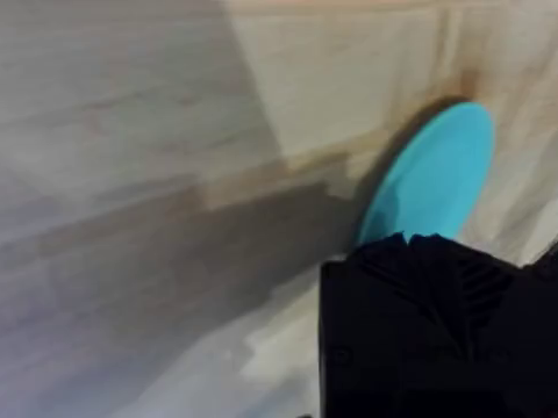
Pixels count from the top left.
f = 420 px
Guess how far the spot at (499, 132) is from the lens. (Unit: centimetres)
25.8 cm
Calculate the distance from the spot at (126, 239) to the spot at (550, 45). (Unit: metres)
0.267 m
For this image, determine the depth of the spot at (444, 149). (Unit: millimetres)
209 mm
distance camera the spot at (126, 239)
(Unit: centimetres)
12.0 cm
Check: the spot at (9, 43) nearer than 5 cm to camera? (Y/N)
N
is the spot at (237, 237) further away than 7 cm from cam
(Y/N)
Y
